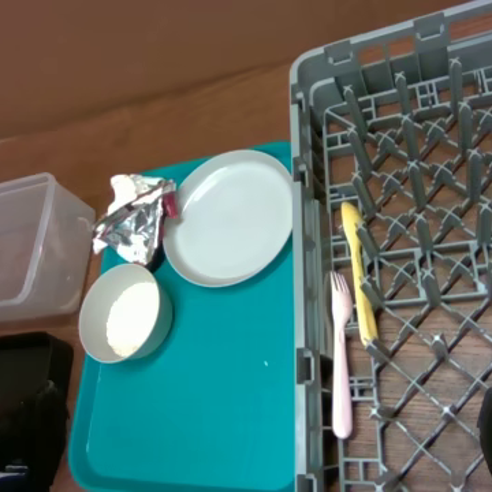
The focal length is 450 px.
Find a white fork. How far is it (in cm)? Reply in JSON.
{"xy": [340, 298], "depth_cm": 44.1}
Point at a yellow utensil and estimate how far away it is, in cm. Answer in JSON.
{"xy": [350, 213], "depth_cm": 46.5}
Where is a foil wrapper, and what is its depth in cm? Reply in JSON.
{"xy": [129, 230], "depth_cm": 58.6}
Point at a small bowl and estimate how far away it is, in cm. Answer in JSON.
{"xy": [126, 275], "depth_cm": 56.6}
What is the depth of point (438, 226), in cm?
45.8
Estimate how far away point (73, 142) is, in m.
0.772
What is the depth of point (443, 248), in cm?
43.6
